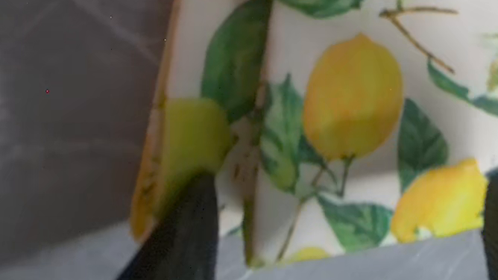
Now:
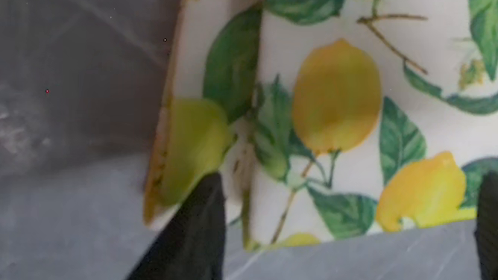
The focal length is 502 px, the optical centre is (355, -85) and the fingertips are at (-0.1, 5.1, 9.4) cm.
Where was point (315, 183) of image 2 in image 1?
[326, 192]
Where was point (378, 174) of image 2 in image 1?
[395, 182]
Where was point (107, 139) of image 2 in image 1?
[90, 144]
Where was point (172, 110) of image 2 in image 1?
[165, 111]
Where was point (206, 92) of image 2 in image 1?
[204, 91]
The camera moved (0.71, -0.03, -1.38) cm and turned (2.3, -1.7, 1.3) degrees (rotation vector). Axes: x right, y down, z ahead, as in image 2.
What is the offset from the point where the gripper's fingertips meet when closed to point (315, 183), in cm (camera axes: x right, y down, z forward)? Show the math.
In image 1: (326, 192)
Lens distortion: small
With the camera's turn undone = (326, 192) rotated by (-2.3, 1.7, -1.3) degrees = (347, 219)
Disparity in y = 219 - 183 = 36 px
Pixels from centre = 219 - (-85) = 304 px
Depth = (focal length * move down - pixels from centre * move ahead) / disparity = (502 * (-0.03) - 304 * (-1.38)) / 36 = (-15.06 - (-419.52)) / 36 = 404.46 / 36 = 11.2 cm
Right of the camera: about -0.9 cm
Down from the camera: about 5.6 cm
From the fingertips = (right, down, depth) - fingertips = (-0.9, 5.6, 11.2) - (-0.1, 5.1, 9.4) = (-0.8, 0.5, 1.8) cm
Between the fingers? maybe
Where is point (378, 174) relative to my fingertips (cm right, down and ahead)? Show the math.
In image 1: (395, 182)
Lens distortion: small
With the camera's turn undone = (395, 182) rotated by (-2.3, 1.7, -1.3) degrees = (418, 208)
Disparity in x = 418 - 378 = 40 px
Pixels from centre = 418 - 355 = 63 px
Depth = (focal length * move right - pixels from centre * move ahead) / disparity = (502 * 0.71 - 63 * (-1.38)) / 40 = (356.42 - (-86.94)) / 40 = 443.36 / 40 = 11.1 cm
Right of the camera: about 0.5 cm
Down from the camera: about 5.4 cm
From the fingertips = (right, down, depth) - fingertips = (0.5, 5.4, 11.1) - (-0.1, 5.1, 9.4) = (0.6, 0.3, 1.7) cm
Between the fingers? maybe
